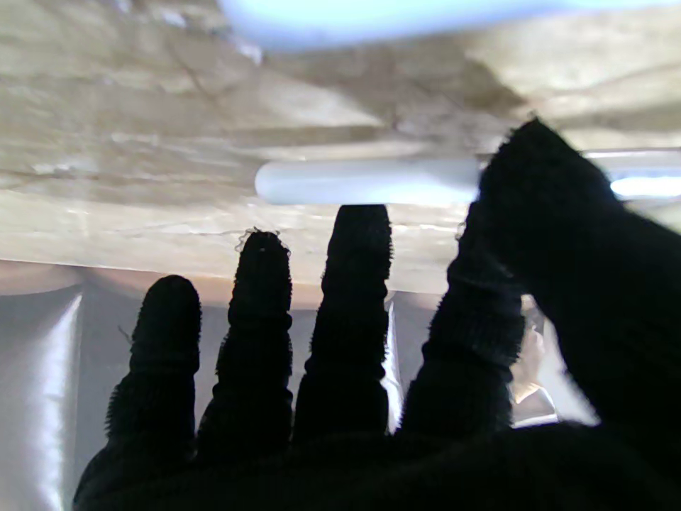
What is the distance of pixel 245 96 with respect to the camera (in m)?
0.080

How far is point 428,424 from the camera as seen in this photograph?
0.106 metres

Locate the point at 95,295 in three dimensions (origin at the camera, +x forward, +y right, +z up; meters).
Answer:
(0.360, -0.241, -0.039)

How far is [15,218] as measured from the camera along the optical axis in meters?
0.177

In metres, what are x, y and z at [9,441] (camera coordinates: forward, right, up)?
(0.289, -0.269, -0.152)

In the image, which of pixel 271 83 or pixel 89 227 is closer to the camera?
pixel 271 83

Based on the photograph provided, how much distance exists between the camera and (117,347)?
35.7cm

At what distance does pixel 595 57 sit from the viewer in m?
0.071

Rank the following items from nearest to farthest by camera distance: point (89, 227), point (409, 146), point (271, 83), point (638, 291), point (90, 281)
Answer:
point (638, 291) < point (271, 83) < point (409, 146) < point (89, 227) < point (90, 281)

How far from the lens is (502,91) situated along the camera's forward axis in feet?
0.266

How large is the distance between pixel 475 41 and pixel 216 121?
5.7cm

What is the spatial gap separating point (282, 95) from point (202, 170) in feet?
0.170

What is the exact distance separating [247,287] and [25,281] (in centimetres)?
33.2

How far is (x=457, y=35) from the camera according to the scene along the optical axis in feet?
0.213

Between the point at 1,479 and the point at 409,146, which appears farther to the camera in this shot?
the point at 1,479

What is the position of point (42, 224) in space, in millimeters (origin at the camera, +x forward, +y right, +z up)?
(191, -158, 16)

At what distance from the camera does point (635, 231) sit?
60mm

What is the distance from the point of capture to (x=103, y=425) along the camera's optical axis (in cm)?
32.9

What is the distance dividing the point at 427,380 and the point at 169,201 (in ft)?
0.385

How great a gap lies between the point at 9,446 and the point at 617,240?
415mm

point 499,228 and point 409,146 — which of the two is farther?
point 409,146

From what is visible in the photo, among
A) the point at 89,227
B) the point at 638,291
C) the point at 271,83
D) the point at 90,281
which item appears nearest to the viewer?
the point at 638,291

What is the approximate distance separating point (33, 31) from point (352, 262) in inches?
3.25
